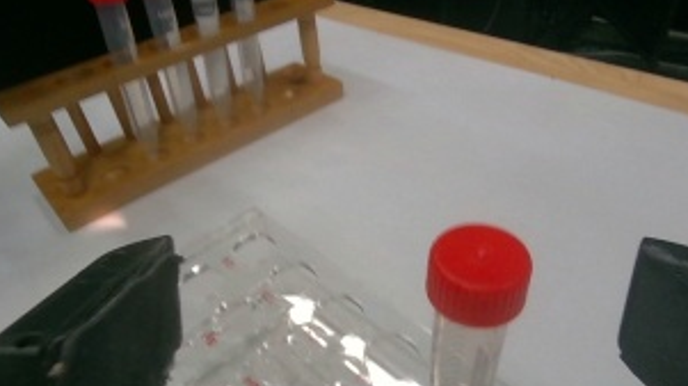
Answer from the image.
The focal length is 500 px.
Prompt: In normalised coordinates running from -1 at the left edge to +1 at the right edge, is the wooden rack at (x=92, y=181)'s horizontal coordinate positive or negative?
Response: negative

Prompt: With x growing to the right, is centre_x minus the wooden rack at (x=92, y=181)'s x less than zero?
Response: no

